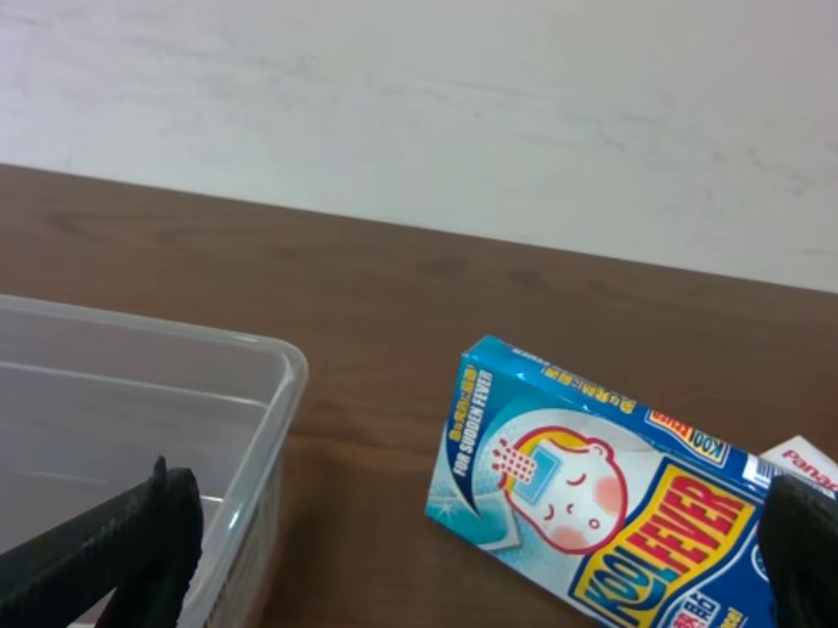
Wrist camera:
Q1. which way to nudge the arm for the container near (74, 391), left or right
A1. Left

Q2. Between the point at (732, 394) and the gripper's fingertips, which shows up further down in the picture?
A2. The gripper's fingertips

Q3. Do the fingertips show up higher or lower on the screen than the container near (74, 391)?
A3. Lower

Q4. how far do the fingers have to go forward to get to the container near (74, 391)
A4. Approximately 0.141 meters

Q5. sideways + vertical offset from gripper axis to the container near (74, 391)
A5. Left: 0.182 meters, then down: 0.066 meters

